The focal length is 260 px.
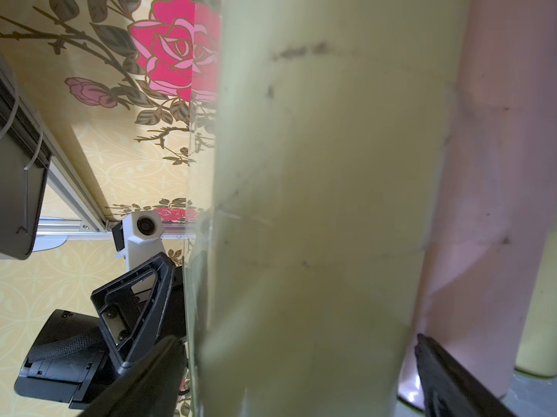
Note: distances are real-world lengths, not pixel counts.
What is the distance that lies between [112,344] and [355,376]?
15.1 centimetres

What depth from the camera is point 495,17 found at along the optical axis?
0.07m

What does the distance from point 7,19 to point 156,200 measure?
42.9 centimetres

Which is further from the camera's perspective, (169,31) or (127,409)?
(169,31)

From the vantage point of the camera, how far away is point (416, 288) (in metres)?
0.08

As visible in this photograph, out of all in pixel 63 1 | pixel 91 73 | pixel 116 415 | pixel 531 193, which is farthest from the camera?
pixel 91 73

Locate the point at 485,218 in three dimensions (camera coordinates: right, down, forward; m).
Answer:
(0.072, 0.003, 0.087)

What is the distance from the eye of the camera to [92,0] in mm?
205

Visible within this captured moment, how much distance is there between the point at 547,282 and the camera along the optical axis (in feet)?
0.40

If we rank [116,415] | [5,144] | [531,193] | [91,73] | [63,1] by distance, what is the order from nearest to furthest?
1. [116,415]
2. [531,193]
3. [63,1]
4. [5,144]
5. [91,73]

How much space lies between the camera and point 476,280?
91 millimetres

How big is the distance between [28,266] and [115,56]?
0.70 meters

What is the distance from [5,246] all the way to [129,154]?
203 mm

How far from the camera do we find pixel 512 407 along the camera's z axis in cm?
18.9

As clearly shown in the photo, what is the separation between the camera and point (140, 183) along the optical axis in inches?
21.08

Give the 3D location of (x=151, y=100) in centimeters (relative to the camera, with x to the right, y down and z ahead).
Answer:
(-14.8, -11.9, 31.1)

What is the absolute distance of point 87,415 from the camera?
0.216ft

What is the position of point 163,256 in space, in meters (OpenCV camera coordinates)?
(-0.068, 0.027, 0.160)

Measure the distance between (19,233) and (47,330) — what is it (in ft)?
0.42

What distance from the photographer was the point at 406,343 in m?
0.09

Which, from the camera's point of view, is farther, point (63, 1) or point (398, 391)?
point (63, 1)

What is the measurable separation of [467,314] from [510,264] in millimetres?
24

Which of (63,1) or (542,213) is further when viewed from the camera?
(63,1)
